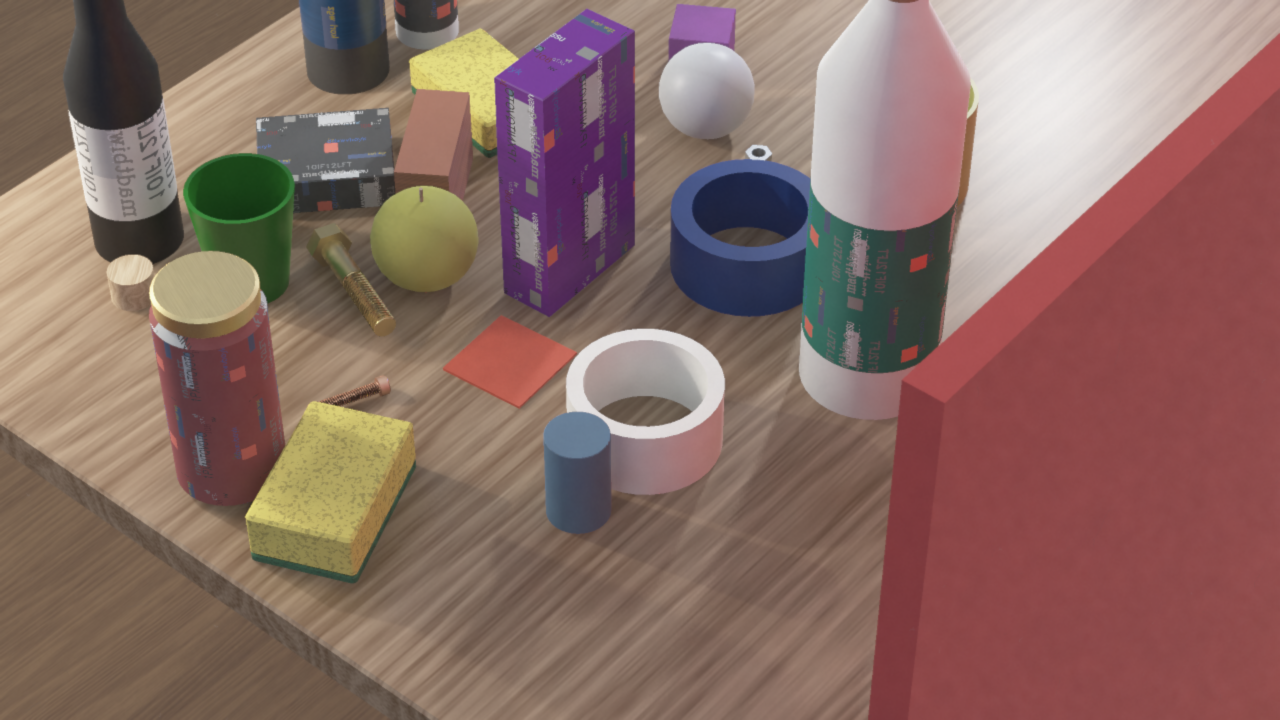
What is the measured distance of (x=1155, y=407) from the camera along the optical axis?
3.892 ft

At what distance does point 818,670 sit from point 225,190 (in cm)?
51.7

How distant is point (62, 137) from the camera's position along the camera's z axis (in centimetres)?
325.2

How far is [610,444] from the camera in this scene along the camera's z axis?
1504 millimetres

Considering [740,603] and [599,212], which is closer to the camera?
[740,603]

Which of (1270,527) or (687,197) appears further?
(687,197)

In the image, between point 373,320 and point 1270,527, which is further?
point 373,320

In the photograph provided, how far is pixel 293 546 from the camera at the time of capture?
1.494 meters

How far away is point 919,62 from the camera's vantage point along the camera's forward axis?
1436mm

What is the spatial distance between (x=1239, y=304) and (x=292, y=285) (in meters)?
0.700

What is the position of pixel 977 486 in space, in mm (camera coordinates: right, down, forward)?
(137, 51, 1047)

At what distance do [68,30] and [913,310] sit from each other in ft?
6.979

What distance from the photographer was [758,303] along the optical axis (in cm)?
166.4

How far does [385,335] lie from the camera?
1650 mm

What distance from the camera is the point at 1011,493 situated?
1.083 metres

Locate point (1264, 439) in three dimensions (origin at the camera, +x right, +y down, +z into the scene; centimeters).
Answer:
(33.0, 4.2, 135.9)

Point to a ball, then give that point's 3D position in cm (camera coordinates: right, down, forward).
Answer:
(706, 91), at (4.5, -18.4, 175.8)

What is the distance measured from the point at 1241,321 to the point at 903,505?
0.930ft
